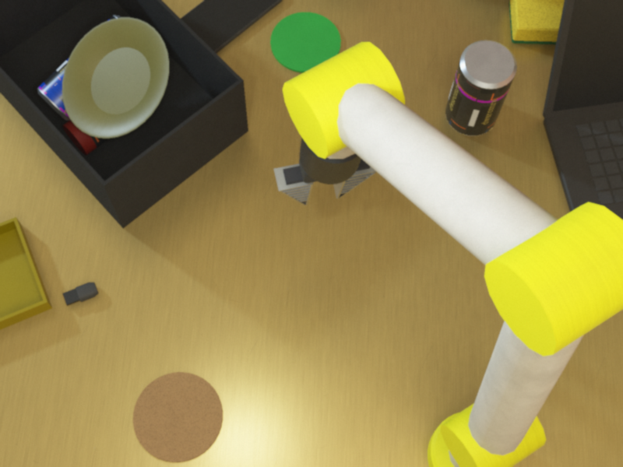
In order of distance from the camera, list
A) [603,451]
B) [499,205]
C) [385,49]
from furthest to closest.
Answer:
[385,49], [603,451], [499,205]

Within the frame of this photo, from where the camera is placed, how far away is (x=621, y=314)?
1.074m

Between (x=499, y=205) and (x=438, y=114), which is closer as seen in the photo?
(x=499, y=205)

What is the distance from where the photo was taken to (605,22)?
1.062 m

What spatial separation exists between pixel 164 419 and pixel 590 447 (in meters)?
0.473

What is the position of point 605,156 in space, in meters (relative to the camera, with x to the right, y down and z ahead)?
(0.366, -0.096, 1.139)

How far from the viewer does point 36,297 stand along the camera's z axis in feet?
3.499

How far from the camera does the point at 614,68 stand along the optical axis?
1.117 m

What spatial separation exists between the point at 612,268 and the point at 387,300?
0.546 meters

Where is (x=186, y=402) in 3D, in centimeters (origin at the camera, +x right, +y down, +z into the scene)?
(-13.9, 18.9, 102.2)

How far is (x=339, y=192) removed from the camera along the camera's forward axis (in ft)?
3.166

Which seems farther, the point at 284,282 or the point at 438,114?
the point at 438,114

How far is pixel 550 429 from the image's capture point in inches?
40.21

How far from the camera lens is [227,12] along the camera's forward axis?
121.7 cm

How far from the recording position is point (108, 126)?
1.047m

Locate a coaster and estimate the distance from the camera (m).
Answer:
(304, 41), 1.206 m

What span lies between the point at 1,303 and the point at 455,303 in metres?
0.529

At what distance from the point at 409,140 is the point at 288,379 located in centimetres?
46.1
